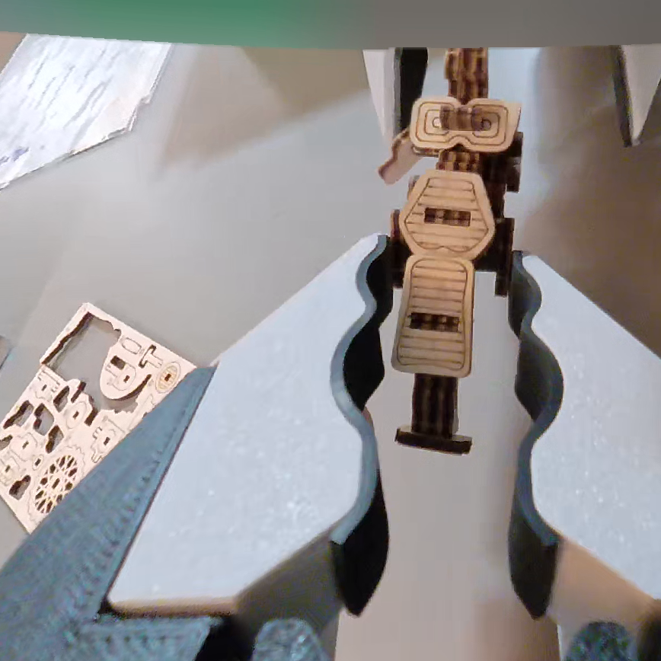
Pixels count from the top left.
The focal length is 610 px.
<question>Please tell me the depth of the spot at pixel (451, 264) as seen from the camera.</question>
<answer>about 11.8 cm</answer>
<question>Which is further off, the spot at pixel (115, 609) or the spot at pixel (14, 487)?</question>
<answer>the spot at pixel (14, 487)</answer>
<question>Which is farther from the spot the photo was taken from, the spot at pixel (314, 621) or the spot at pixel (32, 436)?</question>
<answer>the spot at pixel (32, 436)</answer>
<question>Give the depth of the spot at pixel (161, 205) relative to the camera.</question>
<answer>about 36.2 cm</answer>
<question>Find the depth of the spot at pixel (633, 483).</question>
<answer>about 7.1 cm</answer>
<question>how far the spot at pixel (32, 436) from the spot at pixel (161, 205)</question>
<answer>about 13.2 cm</answer>
